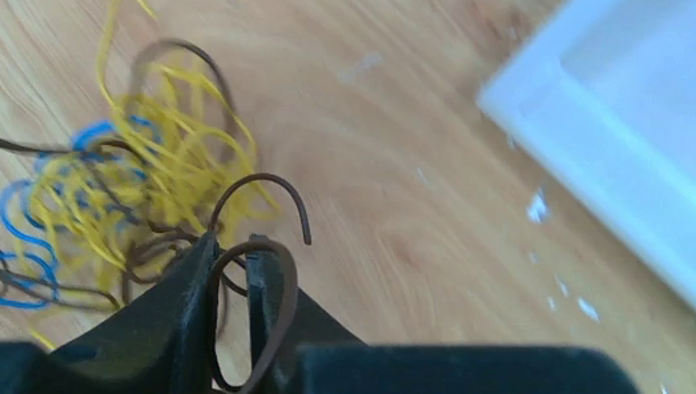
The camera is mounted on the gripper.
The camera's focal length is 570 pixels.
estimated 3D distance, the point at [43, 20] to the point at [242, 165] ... 11.8cm
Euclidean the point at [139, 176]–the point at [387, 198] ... 10.2cm
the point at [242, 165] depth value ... 23.6cm
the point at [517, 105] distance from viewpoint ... 21.5cm
